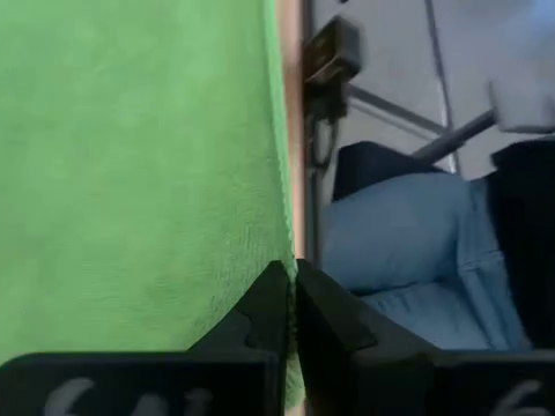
In this picture, how far from the camera is point <548, 65>? Report lengths in mm. 1842
Camera-to-point <290, 73> range? Report lengths in mm. 318
How far back from the lens is point <319, 140>? Report lengths in mm. 311
Need the farther of point <334, 343> and point <553, 57> from the camera. point <553, 57>
Hey, which is nearer the camera, point <315, 72> or point <400, 83>? point <315, 72>
how far apart point <315, 72> and point <400, 83>
Report lengths in mm. 1130
